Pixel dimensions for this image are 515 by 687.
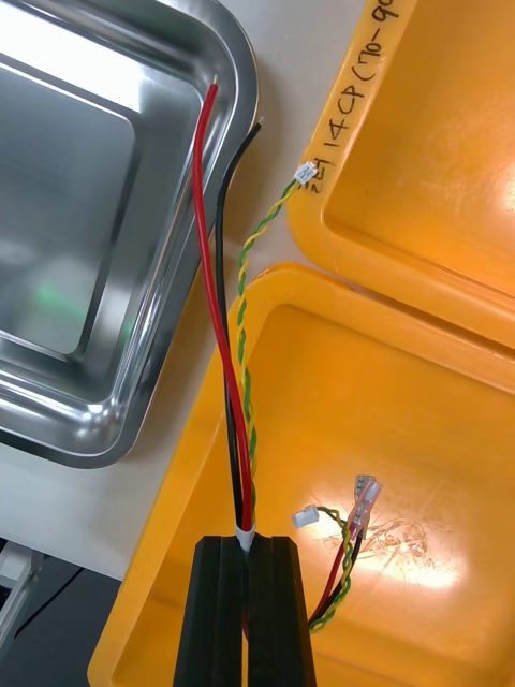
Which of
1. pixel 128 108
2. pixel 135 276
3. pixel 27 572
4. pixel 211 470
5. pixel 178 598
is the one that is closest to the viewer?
pixel 128 108

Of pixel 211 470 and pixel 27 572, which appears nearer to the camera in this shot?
pixel 211 470

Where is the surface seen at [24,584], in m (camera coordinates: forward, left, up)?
(0.553, 0.296, -0.319)

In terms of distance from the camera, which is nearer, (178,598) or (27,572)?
(178,598)

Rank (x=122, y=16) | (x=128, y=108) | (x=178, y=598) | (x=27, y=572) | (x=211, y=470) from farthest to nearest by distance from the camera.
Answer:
(x=27, y=572) > (x=178, y=598) > (x=211, y=470) > (x=128, y=108) > (x=122, y=16)

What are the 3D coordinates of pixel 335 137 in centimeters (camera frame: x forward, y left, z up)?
(15.7, -3.2, 7.7)

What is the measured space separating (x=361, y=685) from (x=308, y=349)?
288 mm

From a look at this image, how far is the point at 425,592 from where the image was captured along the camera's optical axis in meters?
0.314

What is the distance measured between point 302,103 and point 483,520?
0.949ft

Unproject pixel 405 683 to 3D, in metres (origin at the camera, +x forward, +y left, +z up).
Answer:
(0.346, -0.129, -0.281)

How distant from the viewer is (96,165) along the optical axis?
228 millimetres

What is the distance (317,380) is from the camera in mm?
262

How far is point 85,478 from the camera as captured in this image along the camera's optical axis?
302 mm

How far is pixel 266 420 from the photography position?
273mm

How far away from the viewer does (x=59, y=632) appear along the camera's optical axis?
0.743 meters

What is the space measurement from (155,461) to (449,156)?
25.7 cm

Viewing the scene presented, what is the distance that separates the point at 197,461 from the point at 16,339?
0.480ft

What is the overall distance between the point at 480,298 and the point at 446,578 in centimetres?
23.7

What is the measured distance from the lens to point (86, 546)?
32.4cm

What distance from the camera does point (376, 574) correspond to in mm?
311

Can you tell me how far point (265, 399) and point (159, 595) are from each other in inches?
7.48

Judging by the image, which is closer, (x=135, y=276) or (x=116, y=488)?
(x=135, y=276)

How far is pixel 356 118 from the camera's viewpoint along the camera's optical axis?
15.5cm
